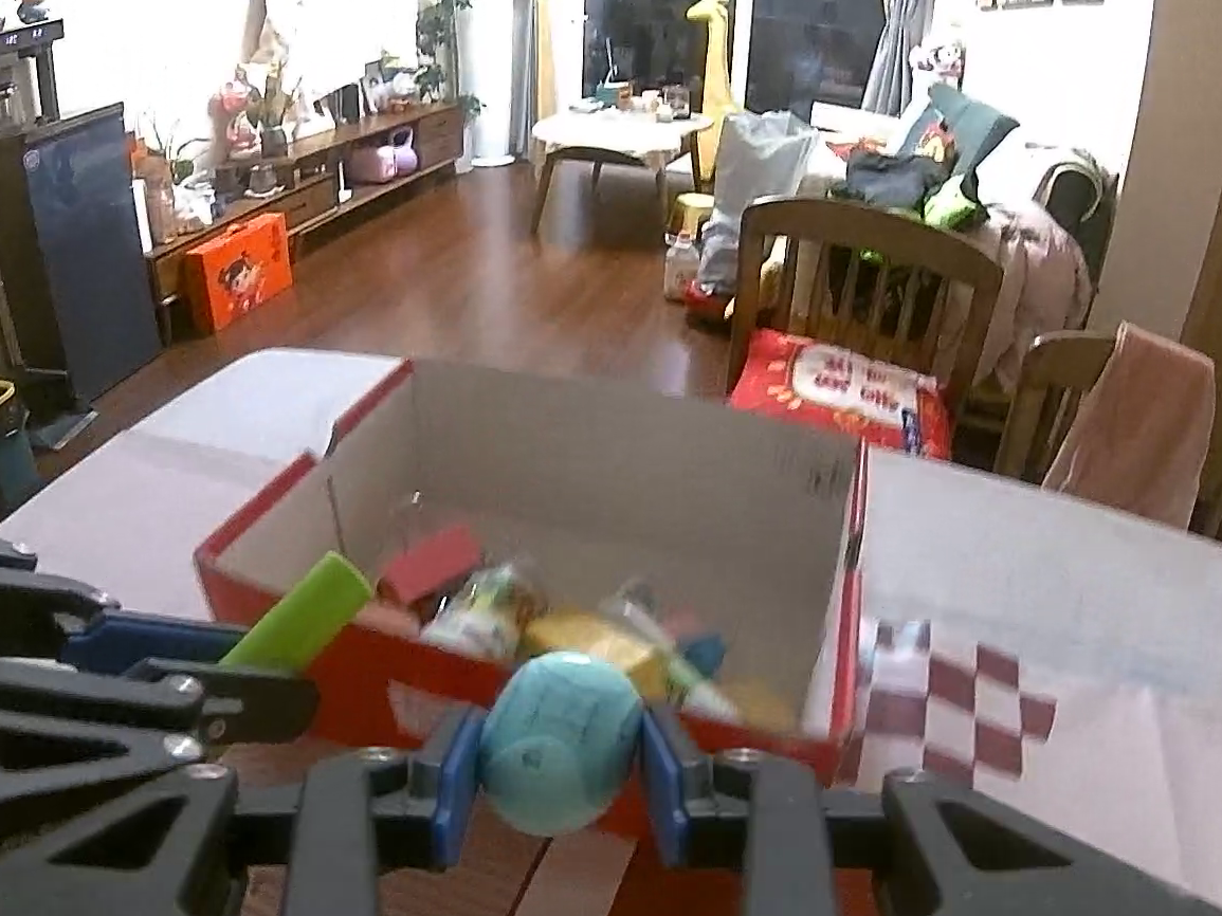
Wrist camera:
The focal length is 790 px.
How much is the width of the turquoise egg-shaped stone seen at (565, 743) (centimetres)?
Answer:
2.6 cm
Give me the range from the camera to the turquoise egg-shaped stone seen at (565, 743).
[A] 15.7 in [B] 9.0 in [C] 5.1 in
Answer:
[C]
